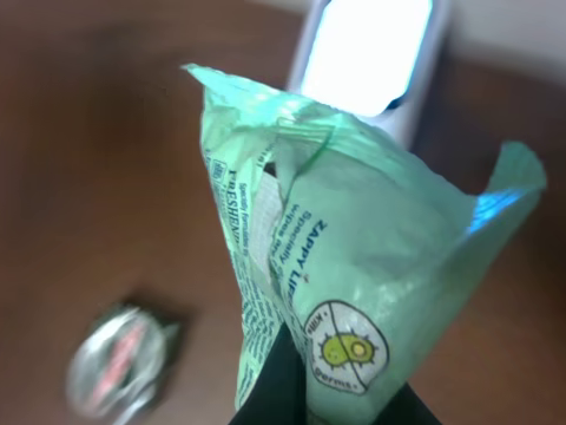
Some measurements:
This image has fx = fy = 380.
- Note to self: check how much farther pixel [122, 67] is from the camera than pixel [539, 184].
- Approximately 11.3 cm
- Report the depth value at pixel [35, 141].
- Approximately 37.8 cm
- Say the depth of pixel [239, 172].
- Approximately 9.1 cm
